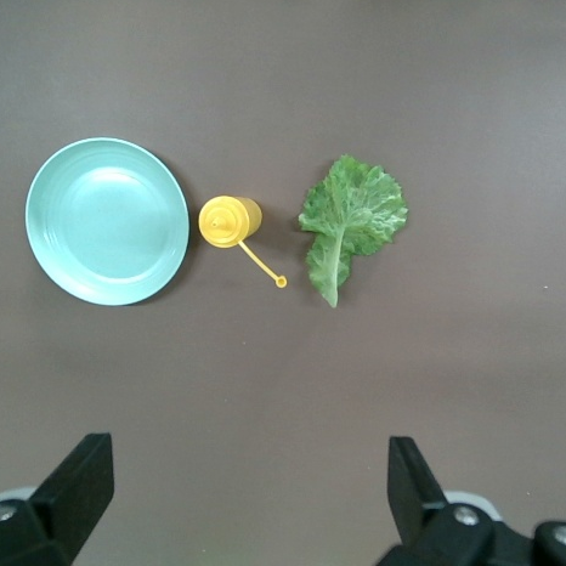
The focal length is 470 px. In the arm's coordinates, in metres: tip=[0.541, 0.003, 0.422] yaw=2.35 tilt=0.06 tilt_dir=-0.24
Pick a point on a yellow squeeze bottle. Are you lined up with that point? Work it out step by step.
Yellow squeeze bottle: pixel (230, 219)
Where the gripper would land: (290, 274)
Offset right in the image ~ -0.049 m
Offset up in the image ~ 0.073 m
Image right, in the arm's axes = (cos(yaw), sin(yaw)) = (cos(2.35), sin(2.35)) = (-0.703, 0.711)
Image up, in the arm's axes = (-sin(yaw), cos(yaw)) = (-0.711, -0.703)
Move = offset right * image right + offset up * image up = -0.049 * (-0.703, 0.711) + 0.073 * (-0.711, -0.703) = (-0.017, -0.086) m
Goal = tip + move = (0.541, 0.003) + (-0.017, -0.086) = (0.524, -0.083) m
Length of the move = sqrt((-0.017)**2 + (-0.086)**2) = 0.088 m
Lined up (within 0.02 m)? 0.088 >= 0.02, so no
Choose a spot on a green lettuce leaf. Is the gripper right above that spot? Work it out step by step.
Green lettuce leaf: pixel (354, 210)
Where the gripper would land: (290, 274)
Offset right in the image ~ 0.074 m
Offset up in the image ~ 0.078 m
Image right, in the arm's axes = (cos(yaw), sin(yaw)) = (cos(2.35), sin(2.35)) = (-0.703, 0.711)
Image up, in the arm's axes = (-sin(yaw), cos(yaw)) = (-0.711, -0.703)
Move = offset right * image right + offset up * image up = 0.074 * (-0.703, 0.711) + 0.078 * (-0.711, -0.703) = (-0.107, -0.002) m
Goal = tip + move = (0.541, 0.003) + (-0.107, -0.002) = (0.434, 0.001) m
Length of the move = sqrt((-0.107)**2 + (-0.002)**2) = 0.107 m
Lined up (within 0.02 m)? 0.107 >= 0.02, so no
